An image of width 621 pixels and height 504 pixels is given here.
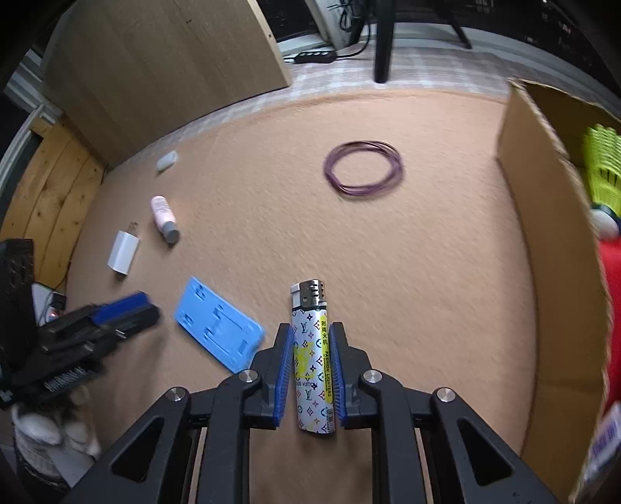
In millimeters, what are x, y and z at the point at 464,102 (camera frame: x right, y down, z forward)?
(133, -146, 138)

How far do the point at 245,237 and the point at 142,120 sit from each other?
386 mm

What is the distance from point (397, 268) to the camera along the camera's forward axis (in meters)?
0.125

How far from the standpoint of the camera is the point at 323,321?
116 mm

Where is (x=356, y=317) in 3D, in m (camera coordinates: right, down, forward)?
(0.024, 0.026, 0.125)

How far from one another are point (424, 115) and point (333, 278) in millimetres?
151

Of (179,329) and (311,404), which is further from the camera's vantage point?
(179,329)

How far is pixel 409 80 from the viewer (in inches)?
6.75

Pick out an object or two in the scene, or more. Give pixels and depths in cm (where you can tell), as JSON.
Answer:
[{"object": "wooden panel", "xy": [167, 58]}, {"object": "open cardboard box", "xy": [543, 233]}, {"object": "white patterned lighter", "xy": [313, 361], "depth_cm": 10.8}]

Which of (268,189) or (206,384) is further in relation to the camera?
(268,189)

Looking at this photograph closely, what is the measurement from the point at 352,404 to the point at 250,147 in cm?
22.2

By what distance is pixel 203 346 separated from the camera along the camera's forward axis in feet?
0.484

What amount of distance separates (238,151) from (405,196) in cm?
16.6

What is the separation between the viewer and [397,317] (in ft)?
0.385

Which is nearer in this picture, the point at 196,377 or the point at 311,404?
the point at 311,404

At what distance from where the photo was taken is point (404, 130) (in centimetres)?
14.9

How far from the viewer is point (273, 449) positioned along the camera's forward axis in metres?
0.116

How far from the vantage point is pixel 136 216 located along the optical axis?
0.259 meters
